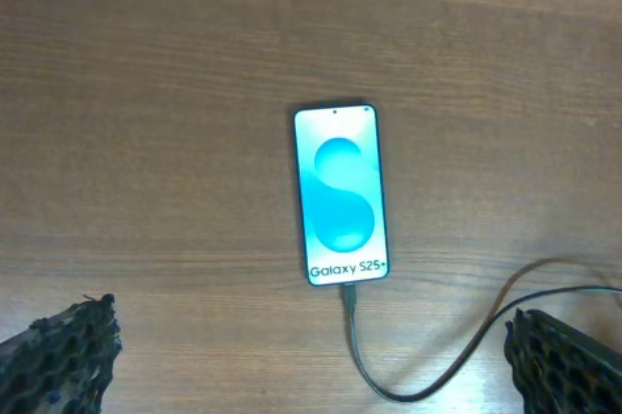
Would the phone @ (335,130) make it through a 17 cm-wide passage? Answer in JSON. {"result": true}
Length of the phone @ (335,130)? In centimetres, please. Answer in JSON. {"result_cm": 15.9}
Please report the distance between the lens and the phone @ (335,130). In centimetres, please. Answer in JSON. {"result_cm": 38.0}
